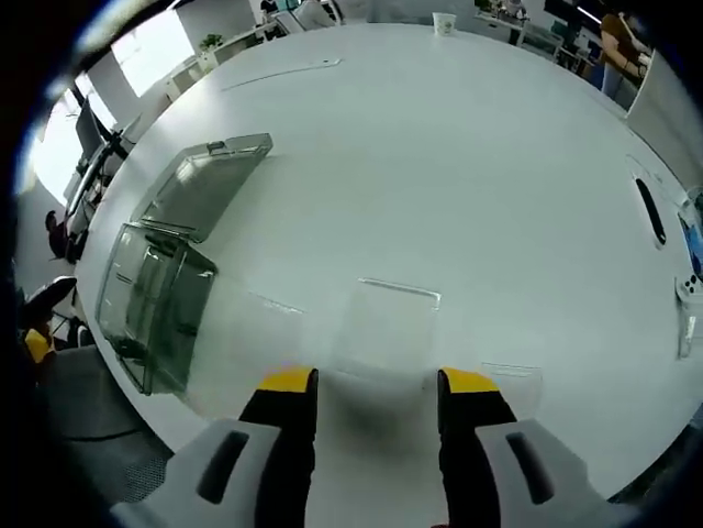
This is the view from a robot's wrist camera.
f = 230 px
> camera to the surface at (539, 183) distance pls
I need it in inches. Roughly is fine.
approximately 6 in
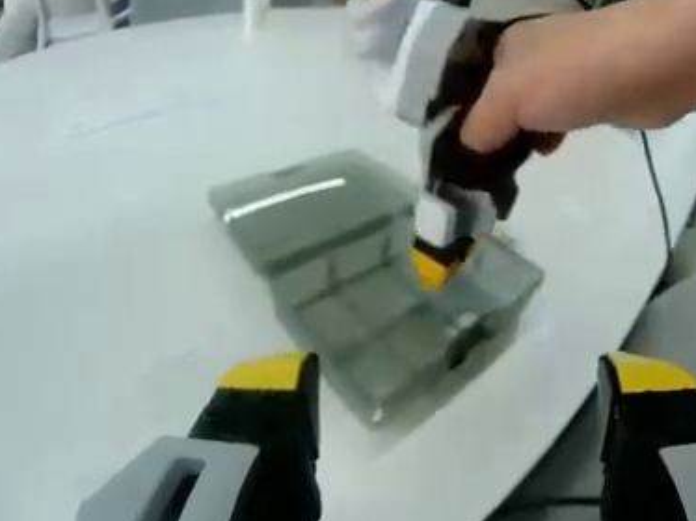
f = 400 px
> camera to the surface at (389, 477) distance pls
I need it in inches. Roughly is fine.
approximately 8 in
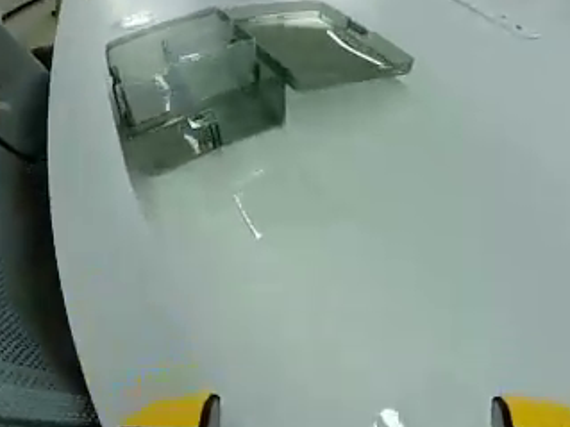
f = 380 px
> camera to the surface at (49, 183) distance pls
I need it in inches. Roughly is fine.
approximately 10 in
